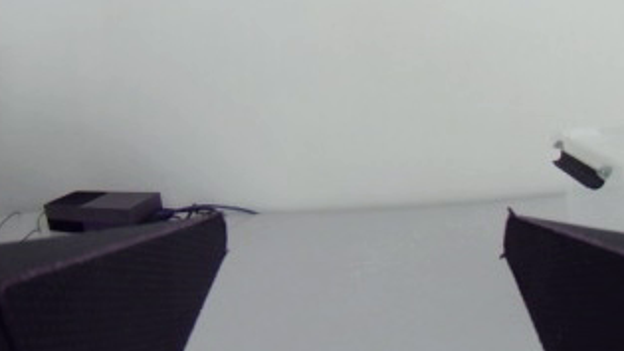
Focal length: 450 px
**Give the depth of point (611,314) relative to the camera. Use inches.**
roughly 2.4in

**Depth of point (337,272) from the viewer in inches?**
roughly 23.2in

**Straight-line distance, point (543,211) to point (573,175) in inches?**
roughly 14.0in

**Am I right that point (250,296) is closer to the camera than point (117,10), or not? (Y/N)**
Y

